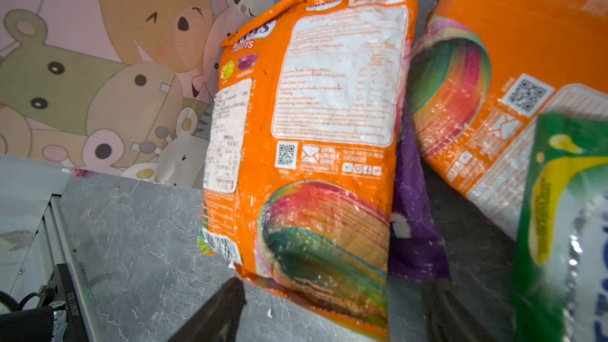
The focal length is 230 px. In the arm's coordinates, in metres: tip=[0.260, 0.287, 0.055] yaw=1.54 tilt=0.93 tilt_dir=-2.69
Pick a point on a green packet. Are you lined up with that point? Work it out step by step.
Green packet: pixel (578, 246)
Spot straight below the gripper: (328, 290)
Gap right in the image: about 0.081 m
Gap up in the image: about 0.016 m
Image right, in the arm's axes = (cos(yaw), sin(yaw)) = (cos(1.54), sin(1.54)) = (0.031, 1.000)
Image up, in the arm's axes = (-sin(yaw), cos(yaw)) = (-1.000, 0.031)
Move = gap right * image right + gap up * image up = 0.081 * (0.031, 1.000) + 0.016 * (-1.000, 0.031) = (-0.013, 0.081) m
New position = tip + move = (0.260, 0.287) + (-0.013, 0.081) = (0.247, 0.368) m
Length of the move = sqrt((-0.013)^2 + 0.081^2) = 0.082 m
Lined up (within 0.02 m)? 0.082 >= 0.02, so no
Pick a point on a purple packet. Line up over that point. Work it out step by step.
Purple packet: pixel (415, 217)
Spot straight below the gripper: (328, 290)
Gap right in the image: about 0.034 m
Gap up in the image: about 0.027 m
Image right, in the arm's axes = (cos(yaw), sin(yaw)) = (cos(1.54), sin(1.54)) = (0.031, 1.000)
Image up, in the arm's axes = (-sin(yaw), cos(yaw)) = (-1.000, 0.031)
Move = gap right * image right + gap up * image up = 0.034 * (0.031, 1.000) + 0.027 * (-1.000, 0.031) = (-0.026, 0.035) m
New position = tip + move = (0.260, 0.287) + (-0.026, 0.035) = (0.234, 0.322) m
Length of the move = sqrt((-0.026)^2 + 0.035^2) = 0.044 m
Lined up before moving (within 0.02 m)? 0.044 >= 0.02, so no
